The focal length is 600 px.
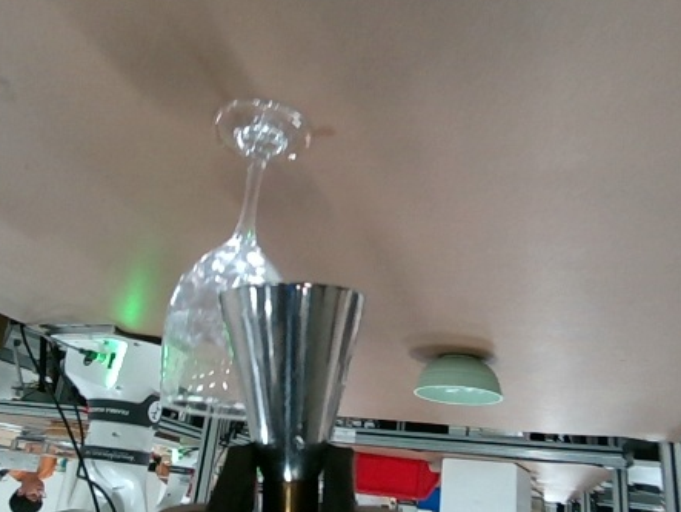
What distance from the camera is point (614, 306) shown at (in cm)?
65.8

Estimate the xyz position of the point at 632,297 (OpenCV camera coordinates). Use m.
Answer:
(0.307, 0.044, 0.629)

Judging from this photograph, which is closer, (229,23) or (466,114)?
(229,23)

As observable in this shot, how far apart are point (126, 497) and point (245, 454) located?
936 millimetres

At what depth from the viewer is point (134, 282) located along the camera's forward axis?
2.463 feet

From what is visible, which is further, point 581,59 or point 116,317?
point 116,317

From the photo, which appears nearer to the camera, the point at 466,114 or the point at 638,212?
the point at 466,114

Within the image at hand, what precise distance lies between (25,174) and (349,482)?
486mm

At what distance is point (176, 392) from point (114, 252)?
35.0 cm

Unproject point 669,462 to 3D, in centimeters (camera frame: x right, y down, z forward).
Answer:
(76.4, 47.9, 137.4)

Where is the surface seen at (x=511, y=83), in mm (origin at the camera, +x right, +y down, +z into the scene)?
(100, -101, 355)

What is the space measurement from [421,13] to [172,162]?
24.4cm

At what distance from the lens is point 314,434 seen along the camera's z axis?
0.153 m

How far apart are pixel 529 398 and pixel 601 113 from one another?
0.886 meters

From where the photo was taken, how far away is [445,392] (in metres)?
0.923

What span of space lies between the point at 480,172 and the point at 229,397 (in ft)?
0.790

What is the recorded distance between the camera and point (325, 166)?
0.458m

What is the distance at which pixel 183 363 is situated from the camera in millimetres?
353

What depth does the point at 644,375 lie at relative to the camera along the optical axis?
907mm

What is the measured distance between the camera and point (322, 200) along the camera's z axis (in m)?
0.508

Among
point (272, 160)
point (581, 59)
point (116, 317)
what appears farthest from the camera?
point (116, 317)

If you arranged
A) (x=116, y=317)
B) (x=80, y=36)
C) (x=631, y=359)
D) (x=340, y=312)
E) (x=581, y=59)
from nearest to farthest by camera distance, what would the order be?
(x=340, y=312), (x=581, y=59), (x=80, y=36), (x=631, y=359), (x=116, y=317)

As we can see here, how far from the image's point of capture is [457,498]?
7.030ft
